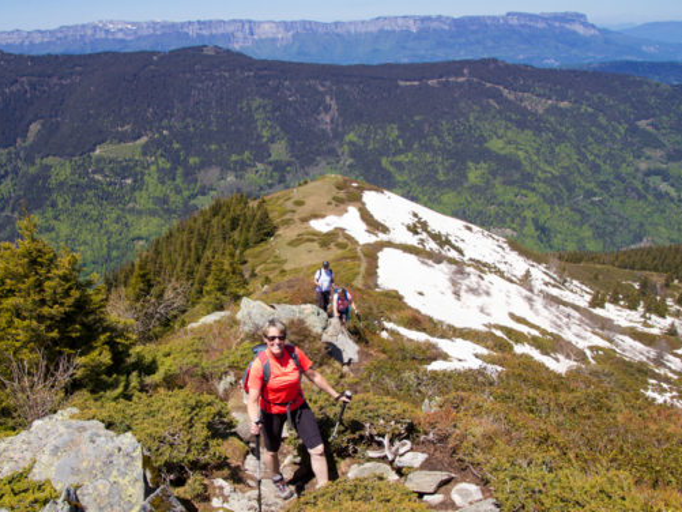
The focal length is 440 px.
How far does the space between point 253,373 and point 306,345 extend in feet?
28.5

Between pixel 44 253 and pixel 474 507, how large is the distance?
13.9m

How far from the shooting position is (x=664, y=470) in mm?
8620

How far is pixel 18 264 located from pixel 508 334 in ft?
111

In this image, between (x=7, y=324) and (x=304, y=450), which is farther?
(x=7, y=324)

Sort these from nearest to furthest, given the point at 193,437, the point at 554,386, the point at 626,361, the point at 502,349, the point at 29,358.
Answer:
the point at 193,437
the point at 29,358
the point at 554,386
the point at 502,349
the point at 626,361

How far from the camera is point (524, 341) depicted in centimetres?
3636

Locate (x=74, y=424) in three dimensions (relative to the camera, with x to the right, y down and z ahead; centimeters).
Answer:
(-477, 301, 754)

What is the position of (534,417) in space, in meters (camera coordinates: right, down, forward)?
(4.74, 3.99, 11.17)

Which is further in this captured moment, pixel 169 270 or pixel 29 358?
pixel 169 270

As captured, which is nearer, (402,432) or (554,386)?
(402,432)

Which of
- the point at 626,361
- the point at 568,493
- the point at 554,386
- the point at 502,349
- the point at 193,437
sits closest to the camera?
the point at 568,493

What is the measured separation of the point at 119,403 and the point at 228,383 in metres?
3.44

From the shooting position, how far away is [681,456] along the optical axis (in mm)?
9060

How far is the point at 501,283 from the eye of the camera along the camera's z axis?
192 feet

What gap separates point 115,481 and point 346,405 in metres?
4.49

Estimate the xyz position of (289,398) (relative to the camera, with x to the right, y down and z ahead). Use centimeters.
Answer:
(-89, 241, 739)

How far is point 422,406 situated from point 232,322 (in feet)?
33.9

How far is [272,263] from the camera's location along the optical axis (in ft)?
188

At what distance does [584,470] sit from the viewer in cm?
823

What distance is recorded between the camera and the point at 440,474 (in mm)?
7773

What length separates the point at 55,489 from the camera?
19.8ft

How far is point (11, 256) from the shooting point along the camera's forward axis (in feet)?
43.0
